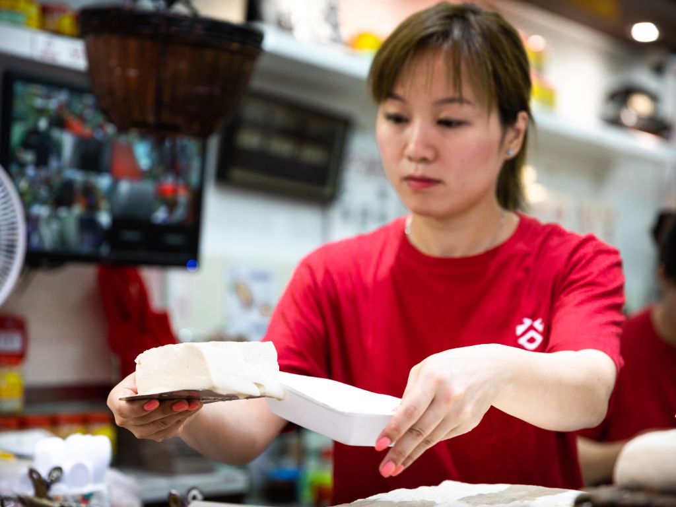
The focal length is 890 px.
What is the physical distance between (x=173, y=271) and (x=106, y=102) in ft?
3.83

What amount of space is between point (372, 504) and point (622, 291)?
606 mm

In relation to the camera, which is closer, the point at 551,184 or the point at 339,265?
the point at 339,265

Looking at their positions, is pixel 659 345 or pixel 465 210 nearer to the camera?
pixel 465 210

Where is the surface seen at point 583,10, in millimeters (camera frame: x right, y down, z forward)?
(1138, -1129, 4109)

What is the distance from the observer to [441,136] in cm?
147

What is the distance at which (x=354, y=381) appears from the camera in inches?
60.9

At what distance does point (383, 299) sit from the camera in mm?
1549

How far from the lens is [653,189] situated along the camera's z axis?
523cm

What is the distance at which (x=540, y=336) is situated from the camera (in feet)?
4.82

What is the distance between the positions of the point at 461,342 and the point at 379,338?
0.14 metres

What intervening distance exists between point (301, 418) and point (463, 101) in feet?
2.12

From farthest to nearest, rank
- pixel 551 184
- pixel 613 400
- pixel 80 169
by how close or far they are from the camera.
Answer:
1. pixel 551 184
2. pixel 80 169
3. pixel 613 400

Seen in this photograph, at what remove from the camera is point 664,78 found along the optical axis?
529 centimetres

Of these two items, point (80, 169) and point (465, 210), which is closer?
point (465, 210)

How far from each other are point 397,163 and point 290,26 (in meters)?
1.71

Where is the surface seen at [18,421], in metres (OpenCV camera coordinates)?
(-0.86, 0.45, 2.40)

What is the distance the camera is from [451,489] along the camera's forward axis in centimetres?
122

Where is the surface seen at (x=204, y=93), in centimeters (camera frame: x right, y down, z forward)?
(-28, -33, 184)

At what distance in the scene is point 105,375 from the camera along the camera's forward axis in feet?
9.02

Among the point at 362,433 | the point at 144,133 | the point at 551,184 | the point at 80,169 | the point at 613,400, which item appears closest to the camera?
the point at 362,433

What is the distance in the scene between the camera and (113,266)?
8.79 ft

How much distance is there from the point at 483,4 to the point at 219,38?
6.98 ft
